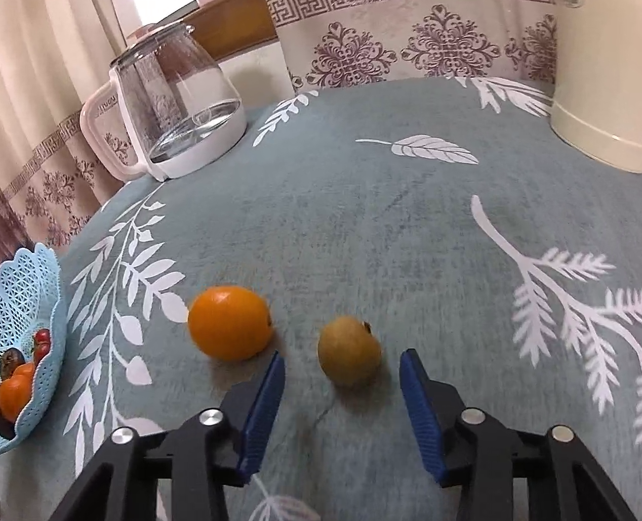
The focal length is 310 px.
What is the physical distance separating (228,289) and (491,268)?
13.1 cm

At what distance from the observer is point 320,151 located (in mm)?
269

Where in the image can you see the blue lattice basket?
(11, 298)

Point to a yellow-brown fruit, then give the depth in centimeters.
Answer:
[349, 351], 11.5 centimeters

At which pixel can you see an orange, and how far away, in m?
(230, 322), 0.134 m

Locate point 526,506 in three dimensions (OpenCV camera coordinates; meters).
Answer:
(0.073, 0.088, 0.067)

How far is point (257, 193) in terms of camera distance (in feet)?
0.82

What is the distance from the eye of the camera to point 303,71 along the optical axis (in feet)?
1.32

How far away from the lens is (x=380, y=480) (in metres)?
0.09

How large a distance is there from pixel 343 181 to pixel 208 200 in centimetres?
13.0

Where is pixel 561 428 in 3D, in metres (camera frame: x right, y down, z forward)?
(0.064, 0.044, 0.055)

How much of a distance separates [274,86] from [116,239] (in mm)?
381

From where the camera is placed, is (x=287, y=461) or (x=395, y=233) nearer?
(x=287, y=461)

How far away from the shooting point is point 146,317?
0.19 m

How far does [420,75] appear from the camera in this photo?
0.40 metres

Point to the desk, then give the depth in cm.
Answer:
[396, 207], 19.0 cm

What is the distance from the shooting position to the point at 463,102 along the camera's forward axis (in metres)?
0.28

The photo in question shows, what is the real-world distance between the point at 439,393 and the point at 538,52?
1.702ft

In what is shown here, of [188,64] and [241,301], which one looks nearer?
[241,301]

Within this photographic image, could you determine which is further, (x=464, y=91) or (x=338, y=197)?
(x=464, y=91)

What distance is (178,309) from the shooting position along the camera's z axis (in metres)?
0.19
